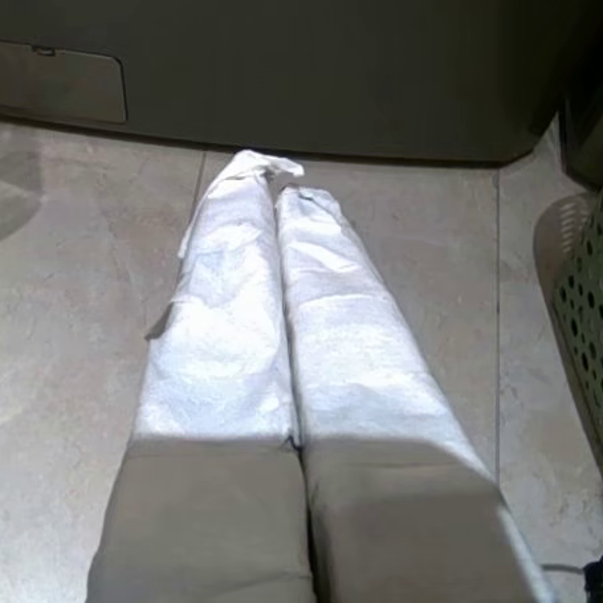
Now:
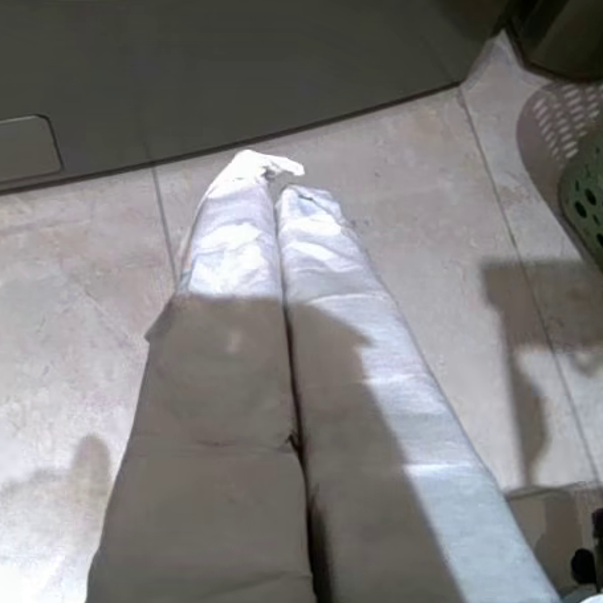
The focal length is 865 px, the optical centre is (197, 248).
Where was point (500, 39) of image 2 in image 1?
[550, 139]
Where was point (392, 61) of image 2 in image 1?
[430, 114]
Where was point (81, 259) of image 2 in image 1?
[117, 202]
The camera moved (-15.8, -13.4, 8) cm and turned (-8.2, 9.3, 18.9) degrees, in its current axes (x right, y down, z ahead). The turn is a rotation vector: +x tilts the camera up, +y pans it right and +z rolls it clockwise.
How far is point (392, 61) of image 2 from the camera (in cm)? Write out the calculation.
Match in image 1: (430, 114)
Lens distortion: small
Without the rotation = (430, 114) rotated by (8.2, -9.3, -18.9) degrees = (216, -57)
Disparity in x = 216 - 392 = -176 px
Pixels from centre = 216 - 197 = 19 px
Depth = (focal length * move right - pixels from centre * move ahead) / disparity = (865 * (-15.8) - 19 * 8) / (-176) = (-13667 - 152) / (-176) = -13819 / (-176) = 78.5 cm
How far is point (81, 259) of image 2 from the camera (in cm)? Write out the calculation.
Match in image 1: (117, 202)
Lens distortion: small
Without the rotation = (117, 202) rotated by (8.2, -9.3, -18.9) degrees = (-60, 129)
Disparity in x = -60 - 81 = -141 px
Pixels from centre = -60 - 197 = -257 px
Depth = (focal length * move right - pixels from centre * move ahead) / disparity = (865 * (-15.8) - (-257) * 8) / (-141) = (-13667 - (-2056)) / (-141) = -11611 / (-141) = 82.3 cm
